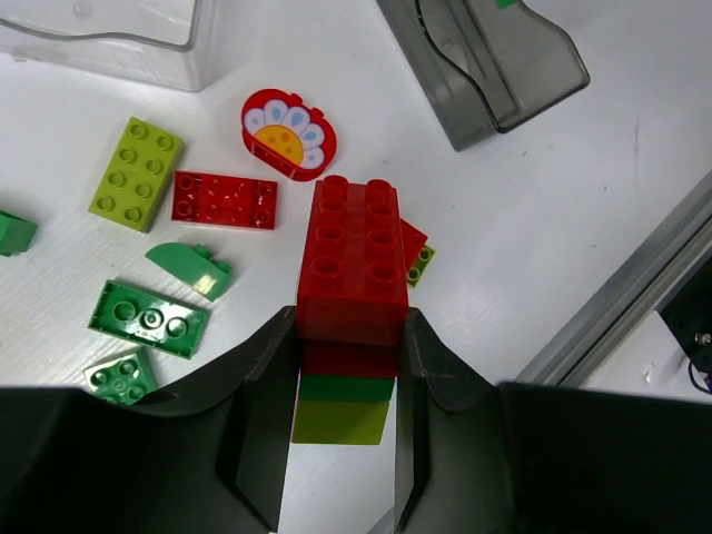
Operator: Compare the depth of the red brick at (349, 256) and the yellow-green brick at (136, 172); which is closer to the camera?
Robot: The red brick
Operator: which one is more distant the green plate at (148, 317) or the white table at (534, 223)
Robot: The white table
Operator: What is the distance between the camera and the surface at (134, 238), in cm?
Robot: Approx. 27.9 cm
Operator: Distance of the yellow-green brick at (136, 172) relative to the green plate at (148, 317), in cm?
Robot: Approx. 9.0 cm
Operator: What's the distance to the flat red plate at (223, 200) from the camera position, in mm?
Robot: Approx. 275 mm
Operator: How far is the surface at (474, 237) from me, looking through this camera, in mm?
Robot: Approx. 336 mm
